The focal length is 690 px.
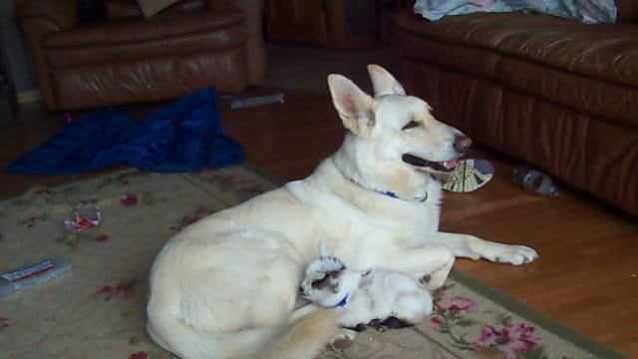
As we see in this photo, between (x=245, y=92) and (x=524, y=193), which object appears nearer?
(x=524, y=193)

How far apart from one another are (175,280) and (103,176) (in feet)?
5.92

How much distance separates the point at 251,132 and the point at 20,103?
2290 mm

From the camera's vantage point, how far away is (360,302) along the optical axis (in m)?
1.73

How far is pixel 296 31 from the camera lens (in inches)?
269

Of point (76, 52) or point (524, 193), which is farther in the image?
point (76, 52)

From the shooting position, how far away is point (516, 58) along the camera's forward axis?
2.68m

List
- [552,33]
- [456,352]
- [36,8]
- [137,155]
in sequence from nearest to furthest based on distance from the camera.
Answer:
[456,352]
[552,33]
[137,155]
[36,8]

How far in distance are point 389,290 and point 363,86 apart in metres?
3.04

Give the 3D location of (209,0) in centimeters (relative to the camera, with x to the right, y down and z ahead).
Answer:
(-75, -123, 471)

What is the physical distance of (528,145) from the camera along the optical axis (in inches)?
108

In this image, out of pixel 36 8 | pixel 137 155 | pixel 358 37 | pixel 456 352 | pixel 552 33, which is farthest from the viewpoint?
pixel 358 37

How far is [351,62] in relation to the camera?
5.57 m

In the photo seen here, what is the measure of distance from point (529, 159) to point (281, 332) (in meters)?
1.64

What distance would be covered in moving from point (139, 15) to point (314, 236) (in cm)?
347

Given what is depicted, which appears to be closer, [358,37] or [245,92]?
[245,92]

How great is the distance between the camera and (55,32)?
14.3 feet

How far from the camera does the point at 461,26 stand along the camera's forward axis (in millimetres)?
3064

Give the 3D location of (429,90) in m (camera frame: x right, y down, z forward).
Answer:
(0.56, -0.45, 3.47)

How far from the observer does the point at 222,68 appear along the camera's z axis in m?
4.60

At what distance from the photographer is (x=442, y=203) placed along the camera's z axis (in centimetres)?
260

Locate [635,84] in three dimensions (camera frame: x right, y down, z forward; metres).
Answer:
(0.96, -0.29, 2.09)

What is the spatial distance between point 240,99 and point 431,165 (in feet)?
9.44
